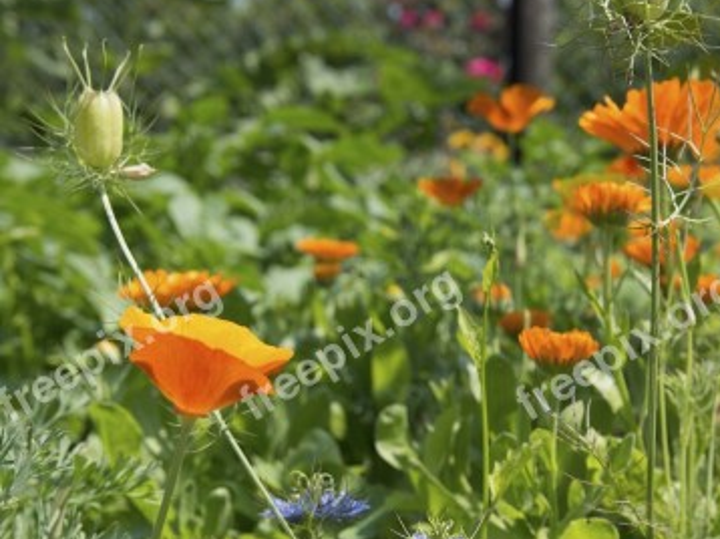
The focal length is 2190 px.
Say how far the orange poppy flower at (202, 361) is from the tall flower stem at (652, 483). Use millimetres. About 163 millimetres.
